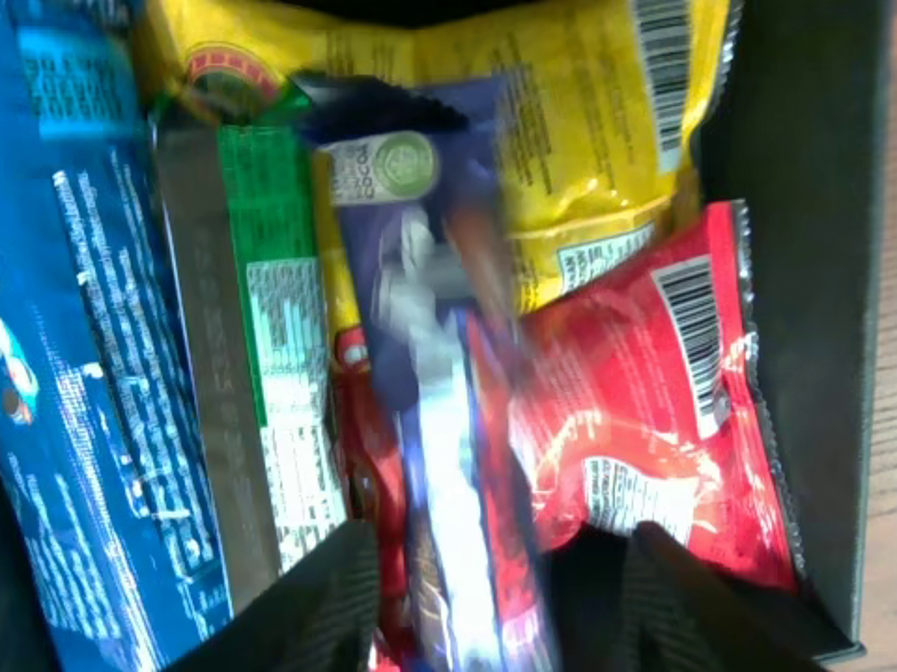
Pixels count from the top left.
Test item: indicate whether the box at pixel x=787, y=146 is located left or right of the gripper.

Right

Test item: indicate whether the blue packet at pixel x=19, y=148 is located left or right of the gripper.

Left

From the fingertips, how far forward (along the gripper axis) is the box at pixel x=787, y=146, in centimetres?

Roughly 7.9 cm

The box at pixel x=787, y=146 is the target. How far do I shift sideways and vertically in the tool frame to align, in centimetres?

7.0 cm to the right, 4.9 cm up

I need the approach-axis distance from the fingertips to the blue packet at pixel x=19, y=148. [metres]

Roughly 0.035 m

